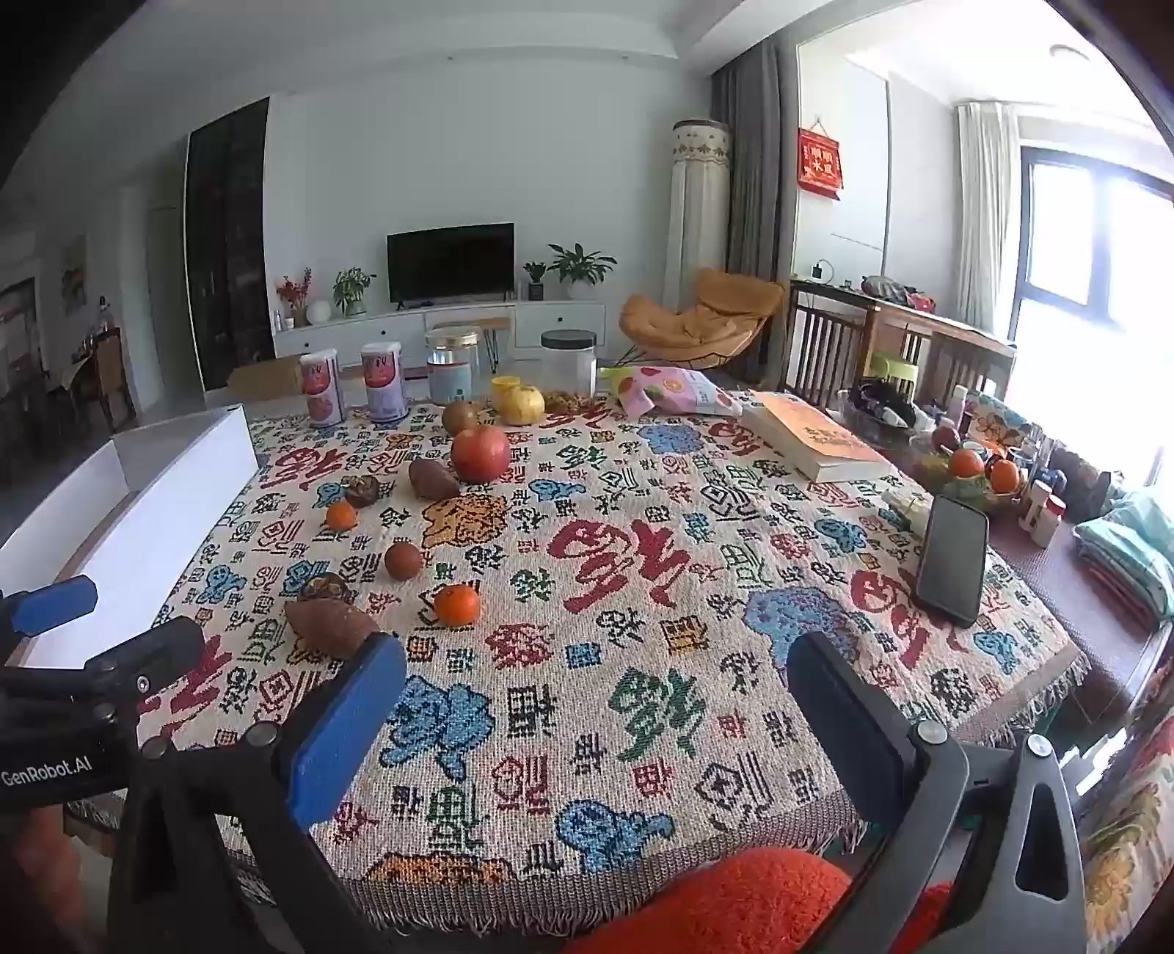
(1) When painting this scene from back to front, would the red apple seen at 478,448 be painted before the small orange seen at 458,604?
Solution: yes
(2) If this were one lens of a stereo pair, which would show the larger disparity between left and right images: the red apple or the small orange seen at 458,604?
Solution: the small orange
